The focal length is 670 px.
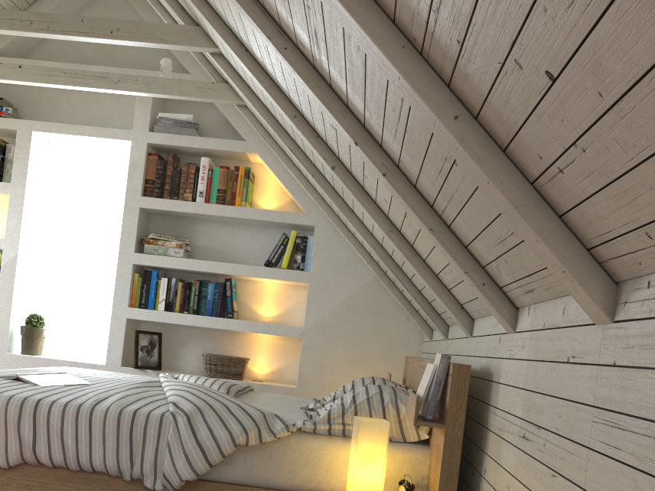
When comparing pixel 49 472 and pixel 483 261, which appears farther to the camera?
pixel 49 472

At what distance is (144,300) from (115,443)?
2.06m

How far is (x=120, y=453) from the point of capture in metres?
1.94

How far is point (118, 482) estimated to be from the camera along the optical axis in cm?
200

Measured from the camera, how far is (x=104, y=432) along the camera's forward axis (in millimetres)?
1957

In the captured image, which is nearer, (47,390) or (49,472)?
(49,472)

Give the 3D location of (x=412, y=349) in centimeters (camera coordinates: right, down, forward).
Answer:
(49, 59, 379)

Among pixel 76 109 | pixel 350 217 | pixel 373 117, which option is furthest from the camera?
pixel 76 109

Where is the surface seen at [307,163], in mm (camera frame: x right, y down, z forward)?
(-81, -335, 2864)

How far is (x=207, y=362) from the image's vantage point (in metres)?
3.82

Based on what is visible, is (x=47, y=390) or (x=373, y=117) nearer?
(x=373, y=117)

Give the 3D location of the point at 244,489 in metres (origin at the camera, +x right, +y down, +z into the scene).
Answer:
(-0.25, 0.74, 1.98)

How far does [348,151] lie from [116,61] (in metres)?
2.84

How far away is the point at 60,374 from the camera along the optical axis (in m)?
2.49

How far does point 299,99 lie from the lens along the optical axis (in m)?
2.11

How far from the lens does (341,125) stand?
64.2 inches

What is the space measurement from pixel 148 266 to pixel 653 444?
11.6 ft

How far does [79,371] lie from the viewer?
10.2 feet

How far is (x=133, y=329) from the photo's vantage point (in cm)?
403

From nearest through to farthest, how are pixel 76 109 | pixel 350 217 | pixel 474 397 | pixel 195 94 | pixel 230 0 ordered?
pixel 230 0, pixel 474 397, pixel 350 217, pixel 195 94, pixel 76 109

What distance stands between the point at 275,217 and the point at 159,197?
70 centimetres

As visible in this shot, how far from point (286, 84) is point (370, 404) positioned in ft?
3.35

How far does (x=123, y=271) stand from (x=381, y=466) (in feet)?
8.45
